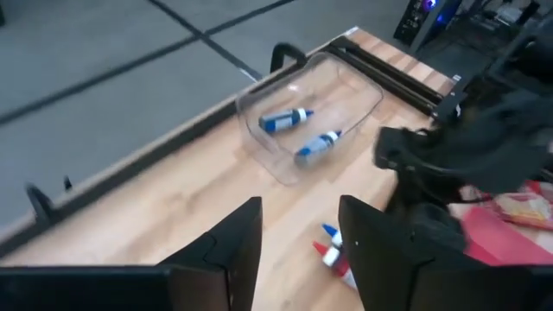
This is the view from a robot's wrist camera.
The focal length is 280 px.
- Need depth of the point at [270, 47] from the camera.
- 2280mm.
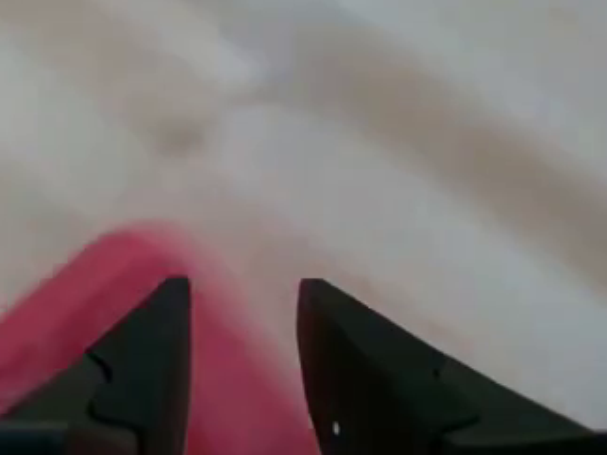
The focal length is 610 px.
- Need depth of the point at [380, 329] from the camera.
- 86mm.
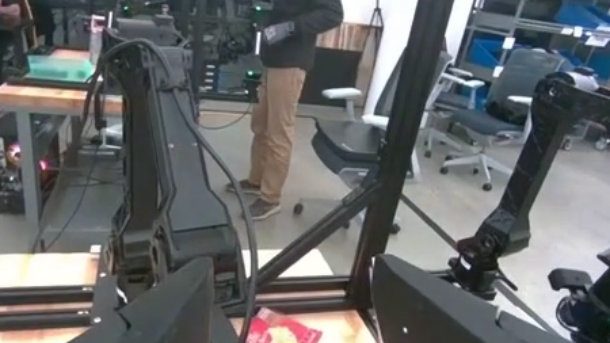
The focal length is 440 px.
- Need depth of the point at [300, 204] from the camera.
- 2835mm.
